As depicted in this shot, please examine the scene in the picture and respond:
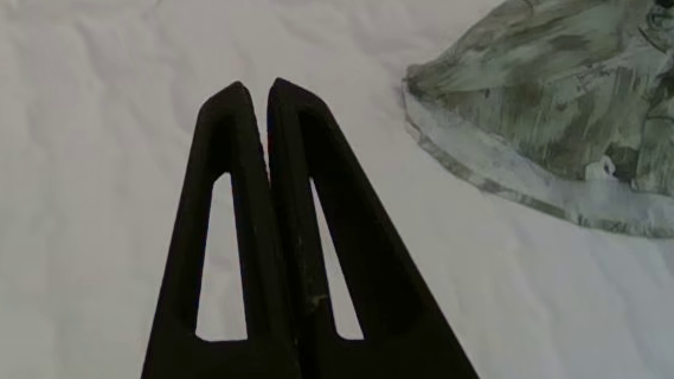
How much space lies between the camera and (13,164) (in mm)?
593

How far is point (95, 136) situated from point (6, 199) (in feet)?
0.298

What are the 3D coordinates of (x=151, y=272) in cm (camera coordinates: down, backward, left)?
(6.5, -57.8, 14.4)

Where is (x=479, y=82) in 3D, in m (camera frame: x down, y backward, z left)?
(-0.089, -0.662, -0.113)

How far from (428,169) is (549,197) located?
0.337ft

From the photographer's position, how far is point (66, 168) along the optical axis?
0.603 meters

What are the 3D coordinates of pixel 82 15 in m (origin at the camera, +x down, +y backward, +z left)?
(-0.161, -0.675, 0.236)

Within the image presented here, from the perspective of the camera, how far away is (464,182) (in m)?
0.681

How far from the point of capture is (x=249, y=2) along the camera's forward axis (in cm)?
72.4

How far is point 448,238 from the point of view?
0.654m

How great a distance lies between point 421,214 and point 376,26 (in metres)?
0.197

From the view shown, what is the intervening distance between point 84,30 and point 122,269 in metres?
0.237

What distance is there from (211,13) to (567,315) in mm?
399

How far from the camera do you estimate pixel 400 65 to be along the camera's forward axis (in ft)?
2.386

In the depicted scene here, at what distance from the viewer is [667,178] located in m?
0.703

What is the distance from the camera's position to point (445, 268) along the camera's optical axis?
641mm

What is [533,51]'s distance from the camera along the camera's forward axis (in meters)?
0.636

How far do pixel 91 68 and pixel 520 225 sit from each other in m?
0.390
